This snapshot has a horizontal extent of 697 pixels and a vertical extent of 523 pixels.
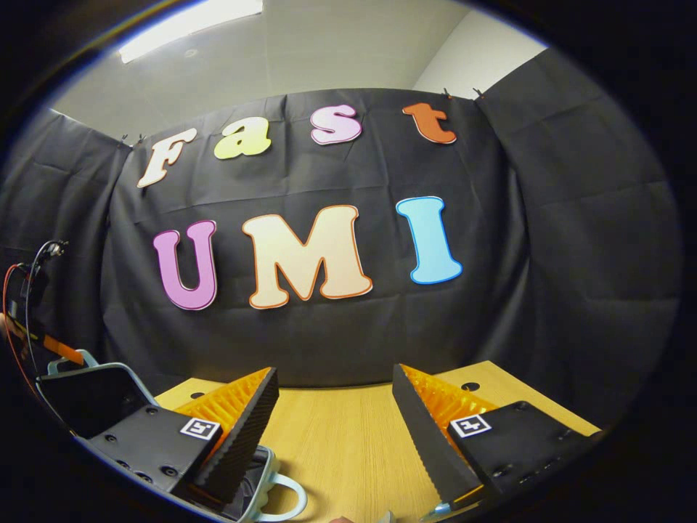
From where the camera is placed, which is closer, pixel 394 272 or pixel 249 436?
pixel 249 436

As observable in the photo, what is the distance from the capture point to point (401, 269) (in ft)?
2.191

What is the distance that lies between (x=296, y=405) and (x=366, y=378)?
0.235 metres

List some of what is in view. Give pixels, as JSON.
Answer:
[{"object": "raised lid", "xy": [91, 396]}]

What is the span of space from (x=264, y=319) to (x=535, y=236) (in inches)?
39.69

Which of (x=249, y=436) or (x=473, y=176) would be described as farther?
(x=473, y=176)

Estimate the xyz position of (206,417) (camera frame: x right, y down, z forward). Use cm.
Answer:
(-6.6, 8.4, 7.0)

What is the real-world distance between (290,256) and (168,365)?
2.195ft

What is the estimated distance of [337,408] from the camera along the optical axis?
51.8cm

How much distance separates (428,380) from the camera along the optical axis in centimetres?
11.9

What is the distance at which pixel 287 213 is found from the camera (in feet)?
2.153

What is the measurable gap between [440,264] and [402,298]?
0.168m

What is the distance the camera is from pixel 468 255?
680mm

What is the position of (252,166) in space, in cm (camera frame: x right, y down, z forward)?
(-31.4, -36.0, 66.7)

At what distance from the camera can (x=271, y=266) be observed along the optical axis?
631mm

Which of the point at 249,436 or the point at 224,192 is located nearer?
the point at 249,436

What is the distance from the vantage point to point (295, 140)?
69.2 cm

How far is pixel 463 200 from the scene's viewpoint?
27.59 inches
